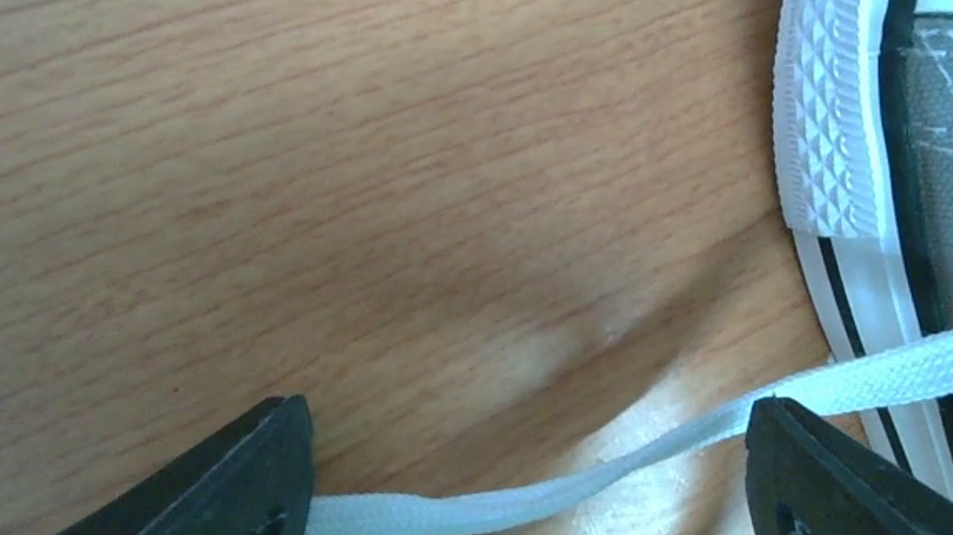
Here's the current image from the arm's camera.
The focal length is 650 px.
The lateral move that lines the hand up with the shoe at (x=918, y=97) is 6.0 cm to the right.
For alignment with the sole at (x=834, y=168), the direction of travel is right.
